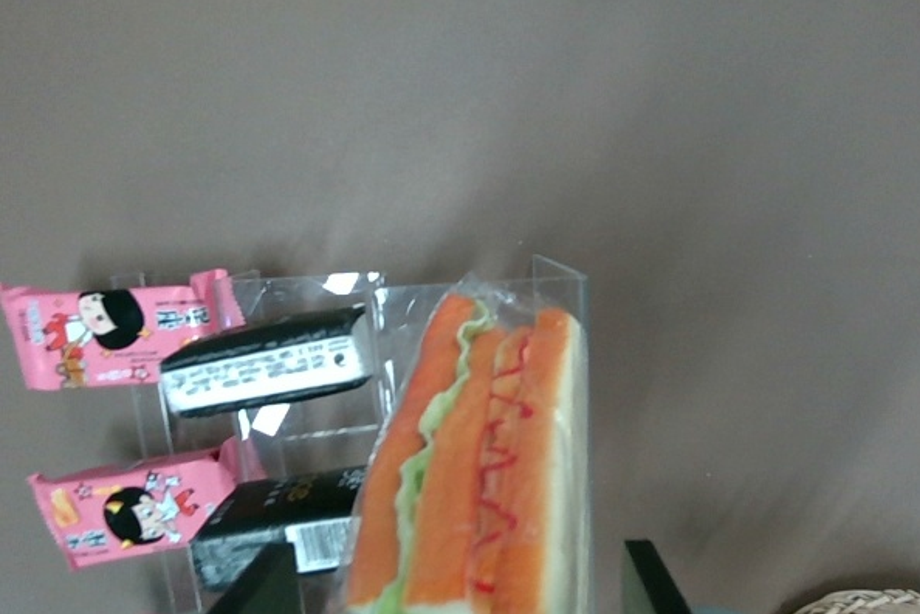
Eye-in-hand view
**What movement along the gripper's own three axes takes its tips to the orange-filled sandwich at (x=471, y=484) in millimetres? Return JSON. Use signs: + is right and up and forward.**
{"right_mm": 3, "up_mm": 23, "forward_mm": -14}

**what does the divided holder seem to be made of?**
it looks like clear plastic or acrylic.

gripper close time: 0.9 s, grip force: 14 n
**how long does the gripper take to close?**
0.9 s

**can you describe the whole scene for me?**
a clear divided holder sits on a plain grey-brown surface with two pink packets, two dark packages and a wrapped hot dog style sandwich in or around it. dark gripper fingers poke in at the bottom, and the edge of something woven shows in the bottom right corner.

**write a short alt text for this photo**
packaged snacks in a clear holder

